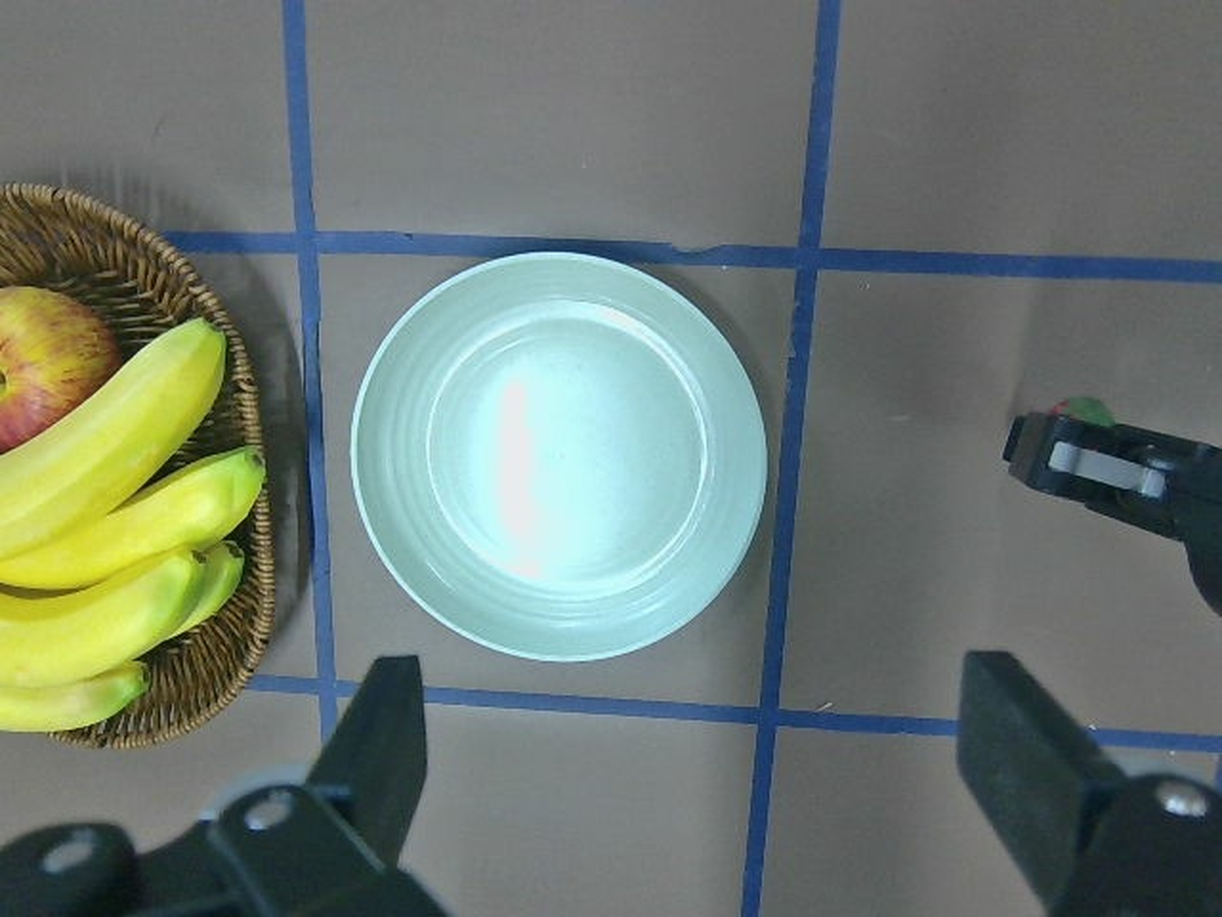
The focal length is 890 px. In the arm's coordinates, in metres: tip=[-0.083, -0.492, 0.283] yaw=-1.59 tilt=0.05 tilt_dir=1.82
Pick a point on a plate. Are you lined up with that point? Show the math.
Plate: pixel (562, 453)
Going straight down, the gripper lands at: (692, 411)
Offset right in the image ≈ -0.064 m
Offset up in the image ≈ -0.021 m
Image right, in the arm's axes = (cos(yaw), sin(yaw)) = (cos(-1.59), sin(-1.59)) = (-0.019, -1.000)
Image up, in the arm's axes = (-sin(yaw), cos(yaw)) = (1.000, -0.019)
Move = offset right · image right + offset up · image up = -0.064 · (-0.019, -1.000) + (-0.021) · (1.000, -0.019) = (-0.020, 0.064) m
Target = tip + move = (-0.083, -0.492) + (-0.020, 0.064) = (-0.103, -0.428) m
Distance to move = √((-0.020)² + 0.064²) = 0.067 m
Lined up (within 0.02 m)? 0.067 ≥ 0.02, so no
